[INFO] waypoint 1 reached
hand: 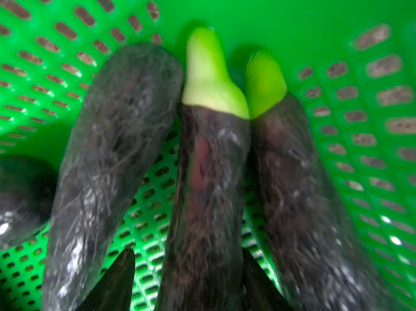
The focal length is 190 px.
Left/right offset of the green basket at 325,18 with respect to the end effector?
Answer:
right: 48 millimetres
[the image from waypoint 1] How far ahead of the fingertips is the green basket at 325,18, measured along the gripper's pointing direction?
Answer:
14 millimetres
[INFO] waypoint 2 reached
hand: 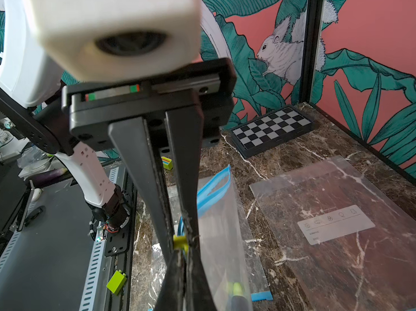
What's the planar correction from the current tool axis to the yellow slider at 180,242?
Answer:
left: 2 millimetres, up: 1 millimetre
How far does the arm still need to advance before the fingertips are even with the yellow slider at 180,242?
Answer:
7 millimetres
